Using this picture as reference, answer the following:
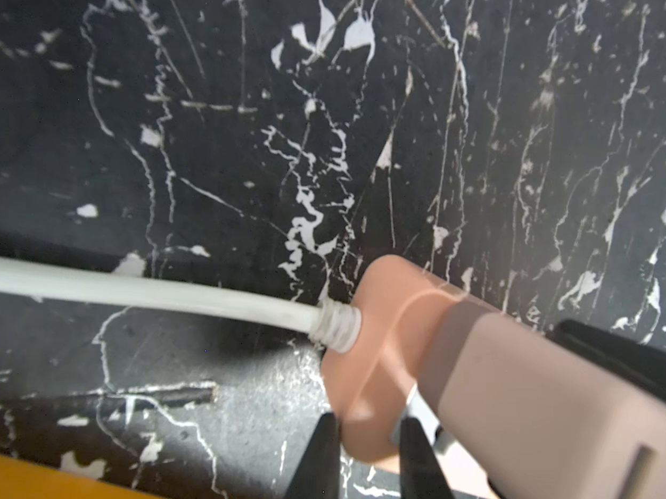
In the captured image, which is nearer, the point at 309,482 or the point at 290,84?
the point at 309,482

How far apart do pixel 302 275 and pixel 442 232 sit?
4.9cm

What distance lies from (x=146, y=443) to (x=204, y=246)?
6.1 cm

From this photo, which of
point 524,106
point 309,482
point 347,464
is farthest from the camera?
point 347,464

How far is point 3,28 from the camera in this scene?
3.51 inches

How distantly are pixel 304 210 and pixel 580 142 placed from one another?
0.10 m

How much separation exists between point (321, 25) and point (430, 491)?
10.9 centimetres

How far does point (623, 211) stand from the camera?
13.2 cm

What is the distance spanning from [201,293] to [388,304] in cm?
5.3

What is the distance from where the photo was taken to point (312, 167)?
0.11 meters

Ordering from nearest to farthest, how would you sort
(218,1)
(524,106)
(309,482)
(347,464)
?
(309,482), (218,1), (524,106), (347,464)

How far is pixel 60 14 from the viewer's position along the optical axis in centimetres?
9.0

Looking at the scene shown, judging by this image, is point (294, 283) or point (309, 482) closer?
point (309, 482)

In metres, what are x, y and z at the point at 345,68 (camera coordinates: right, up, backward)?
(0.004, 0.049, -0.103)

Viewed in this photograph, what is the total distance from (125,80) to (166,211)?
0.106ft

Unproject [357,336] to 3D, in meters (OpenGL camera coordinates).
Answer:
(0.007, -0.023, -0.102)

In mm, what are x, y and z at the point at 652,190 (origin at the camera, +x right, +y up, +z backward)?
(131, 23, -132)

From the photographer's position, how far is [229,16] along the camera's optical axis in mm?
95

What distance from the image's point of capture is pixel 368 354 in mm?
94

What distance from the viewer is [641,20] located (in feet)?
0.38

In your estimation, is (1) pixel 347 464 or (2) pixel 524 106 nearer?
(2) pixel 524 106

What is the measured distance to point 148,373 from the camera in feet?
0.38

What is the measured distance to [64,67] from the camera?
93 mm
